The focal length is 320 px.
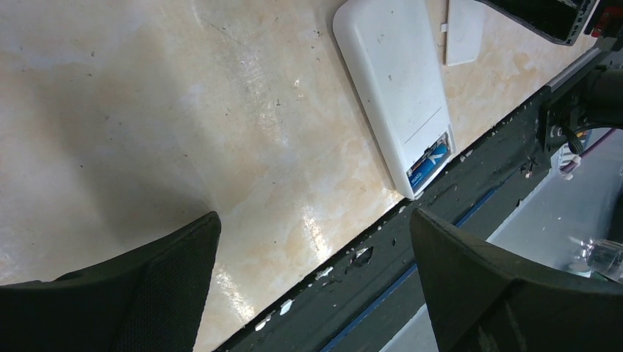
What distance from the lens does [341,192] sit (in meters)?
0.20

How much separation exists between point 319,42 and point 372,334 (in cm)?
22.0

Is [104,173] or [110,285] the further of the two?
[104,173]

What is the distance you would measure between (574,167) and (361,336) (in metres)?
0.39

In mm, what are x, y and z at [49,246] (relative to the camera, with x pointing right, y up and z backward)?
(-100, -26, -117)

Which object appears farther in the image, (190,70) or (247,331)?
(247,331)

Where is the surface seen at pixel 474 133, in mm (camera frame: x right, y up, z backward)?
(132, 36, -266)

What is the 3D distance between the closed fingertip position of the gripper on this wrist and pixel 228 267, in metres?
0.06

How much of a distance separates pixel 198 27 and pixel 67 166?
7.1 cm

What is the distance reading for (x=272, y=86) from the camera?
0.490 feet

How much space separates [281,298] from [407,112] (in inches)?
5.31

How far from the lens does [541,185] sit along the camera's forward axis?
0.38m

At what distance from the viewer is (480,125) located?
26.8 centimetres

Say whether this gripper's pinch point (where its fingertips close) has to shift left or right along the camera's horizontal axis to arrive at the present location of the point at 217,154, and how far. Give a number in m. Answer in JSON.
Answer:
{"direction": "left", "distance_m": 0.045}

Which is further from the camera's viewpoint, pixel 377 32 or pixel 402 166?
pixel 402 166

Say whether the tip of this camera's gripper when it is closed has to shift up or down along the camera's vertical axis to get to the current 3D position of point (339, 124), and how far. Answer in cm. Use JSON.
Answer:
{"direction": "up", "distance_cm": 4.9}

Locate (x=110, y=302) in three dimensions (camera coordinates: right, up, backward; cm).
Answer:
(-4.4, -2.7, -6.7)

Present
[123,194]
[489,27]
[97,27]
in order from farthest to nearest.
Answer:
[489,27] > [123,194] > [97,27]

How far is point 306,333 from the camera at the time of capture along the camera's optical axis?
214 mm

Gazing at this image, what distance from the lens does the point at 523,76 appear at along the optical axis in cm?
28.5

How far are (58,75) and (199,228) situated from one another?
69mm

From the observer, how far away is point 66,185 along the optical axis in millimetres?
115

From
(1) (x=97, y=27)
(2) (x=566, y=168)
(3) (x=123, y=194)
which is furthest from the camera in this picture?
(2) (x=566, y=168)

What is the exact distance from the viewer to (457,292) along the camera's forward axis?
0.10m

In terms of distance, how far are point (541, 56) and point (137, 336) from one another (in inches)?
14.43

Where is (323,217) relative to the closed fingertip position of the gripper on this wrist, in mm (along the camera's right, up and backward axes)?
(4, -6, -45)

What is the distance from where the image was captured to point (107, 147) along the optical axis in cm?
11.8
